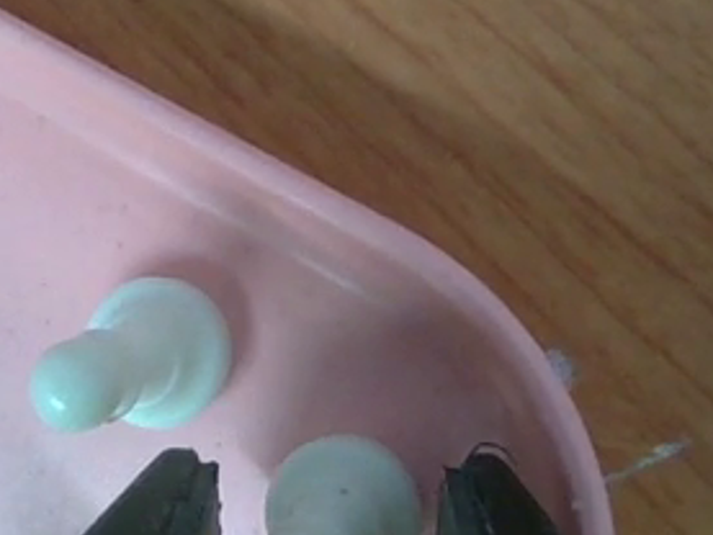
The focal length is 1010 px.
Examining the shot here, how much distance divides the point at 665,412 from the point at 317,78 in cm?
4.9

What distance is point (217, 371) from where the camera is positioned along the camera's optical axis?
0.352 ft

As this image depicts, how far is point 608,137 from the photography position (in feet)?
0.329

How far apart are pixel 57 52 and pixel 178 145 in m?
0.015

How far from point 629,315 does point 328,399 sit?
3.2cm

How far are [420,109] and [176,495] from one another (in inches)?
1.83

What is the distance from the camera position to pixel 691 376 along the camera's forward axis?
101 mm

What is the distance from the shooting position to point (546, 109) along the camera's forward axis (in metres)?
0.101

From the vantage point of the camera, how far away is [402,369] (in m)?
0.105

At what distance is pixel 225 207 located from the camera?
10.6cm

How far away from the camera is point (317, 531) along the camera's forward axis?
0.306ft

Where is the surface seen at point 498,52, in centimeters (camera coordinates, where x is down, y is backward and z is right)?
(-2.2, -10.2, 1.4)

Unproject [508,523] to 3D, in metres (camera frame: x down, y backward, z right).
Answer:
(0.019, -0.078, 0.011)

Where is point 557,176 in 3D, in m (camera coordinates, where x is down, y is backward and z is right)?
(-0.009, -0.102, 0.020)

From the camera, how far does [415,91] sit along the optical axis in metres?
0.104

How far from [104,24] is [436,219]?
0.143 feet

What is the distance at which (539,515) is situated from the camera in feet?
0.261

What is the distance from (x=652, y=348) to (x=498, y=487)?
2.7cm
